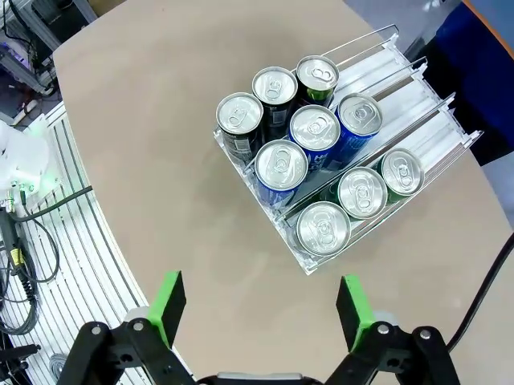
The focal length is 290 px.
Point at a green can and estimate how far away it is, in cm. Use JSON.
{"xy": [400, 168], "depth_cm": 26.8}
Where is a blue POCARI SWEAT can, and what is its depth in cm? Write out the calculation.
Pixel: (281, 160)
Opposite edges: (256, 174), (306, 170)
Apparent size = √((306 - 256)² + (174 - 170)²) = 50 px
True size ≈ 4.9 cm
Depth = focal length × true size / apparent size = 290 × 4.9 / 50 = 28.4 cm
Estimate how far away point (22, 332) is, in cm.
49.8
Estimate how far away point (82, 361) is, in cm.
7.6
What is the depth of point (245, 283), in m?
0.39
